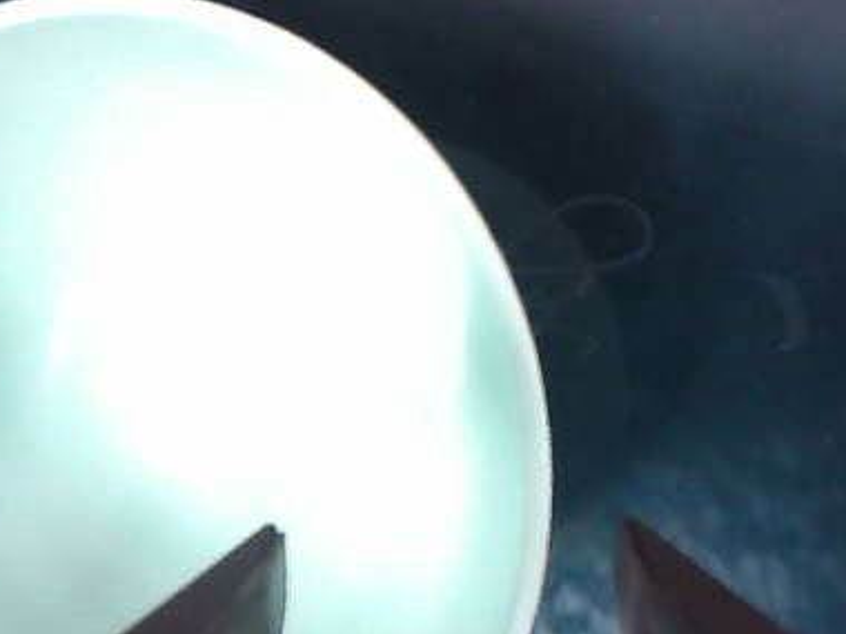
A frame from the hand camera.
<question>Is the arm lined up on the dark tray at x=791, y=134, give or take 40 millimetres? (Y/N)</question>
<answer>N</answer>
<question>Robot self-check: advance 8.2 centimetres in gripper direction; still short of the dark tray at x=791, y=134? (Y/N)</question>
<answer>N</answer>
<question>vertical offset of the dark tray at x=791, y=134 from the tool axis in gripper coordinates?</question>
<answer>up: 41 millimetres</answer>
